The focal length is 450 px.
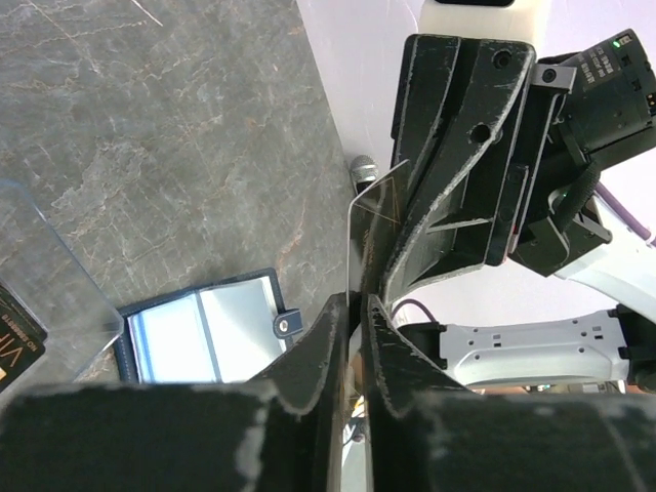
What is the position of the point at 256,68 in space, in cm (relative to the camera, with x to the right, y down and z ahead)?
(-8.6, -21.9, 55.4)

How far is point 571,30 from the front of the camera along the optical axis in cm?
59.1

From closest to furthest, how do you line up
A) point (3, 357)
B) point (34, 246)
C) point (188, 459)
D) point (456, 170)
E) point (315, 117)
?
point (188, 459) → point (456, 170) → point (3, 357) → point (34, 246) → point (315, 117)

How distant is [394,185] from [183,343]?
256mm

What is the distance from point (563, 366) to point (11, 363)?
47.5 cm

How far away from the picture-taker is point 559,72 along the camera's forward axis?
0.188 metres

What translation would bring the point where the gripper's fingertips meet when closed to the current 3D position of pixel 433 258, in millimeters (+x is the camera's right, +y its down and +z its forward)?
(37, -13, 43)

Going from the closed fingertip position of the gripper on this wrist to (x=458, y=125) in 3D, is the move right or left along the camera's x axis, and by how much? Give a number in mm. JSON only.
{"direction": "right", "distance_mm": 46}

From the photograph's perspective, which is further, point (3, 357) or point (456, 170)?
point (3, 357)

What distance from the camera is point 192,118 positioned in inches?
16.92

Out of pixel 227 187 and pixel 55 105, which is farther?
pixel 227 187

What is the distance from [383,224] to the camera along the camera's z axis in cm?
16.1

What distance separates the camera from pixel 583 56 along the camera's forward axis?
0.789ft

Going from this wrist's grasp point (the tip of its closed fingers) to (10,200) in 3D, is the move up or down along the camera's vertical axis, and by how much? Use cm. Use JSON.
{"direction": "up", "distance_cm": 4.6}

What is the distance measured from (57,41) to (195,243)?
177mm

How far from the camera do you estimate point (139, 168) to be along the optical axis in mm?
364

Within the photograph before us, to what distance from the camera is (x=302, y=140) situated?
2.081ft

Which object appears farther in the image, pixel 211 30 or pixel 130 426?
pixel 211 30

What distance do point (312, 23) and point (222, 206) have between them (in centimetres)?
42.3

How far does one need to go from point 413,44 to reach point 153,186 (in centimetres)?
25.5

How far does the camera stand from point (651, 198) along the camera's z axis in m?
0.637

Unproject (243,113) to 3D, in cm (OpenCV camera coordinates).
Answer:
(-9.5, -15.0, 51.1)

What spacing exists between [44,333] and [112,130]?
159 millimetres

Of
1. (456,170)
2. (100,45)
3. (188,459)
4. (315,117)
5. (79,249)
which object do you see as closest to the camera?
(188,459)

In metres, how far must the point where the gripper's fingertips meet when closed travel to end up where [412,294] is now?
0.727

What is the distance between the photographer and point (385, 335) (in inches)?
4.04

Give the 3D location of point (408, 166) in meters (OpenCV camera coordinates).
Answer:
(0.033, -0.032, 0.178)
